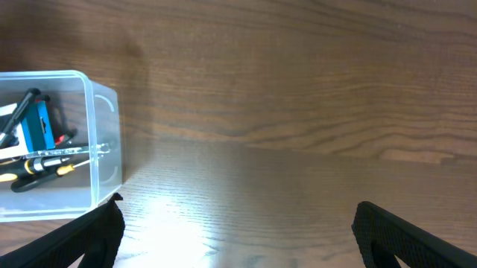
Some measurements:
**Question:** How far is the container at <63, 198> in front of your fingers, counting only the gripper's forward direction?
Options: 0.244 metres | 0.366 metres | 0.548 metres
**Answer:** 0.244 metres

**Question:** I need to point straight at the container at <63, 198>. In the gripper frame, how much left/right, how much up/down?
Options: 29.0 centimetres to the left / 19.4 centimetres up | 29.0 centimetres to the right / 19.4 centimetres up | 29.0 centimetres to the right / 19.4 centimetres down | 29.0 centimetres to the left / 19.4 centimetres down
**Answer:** 29.0 centimetres to the left / 19.4 centimetres down

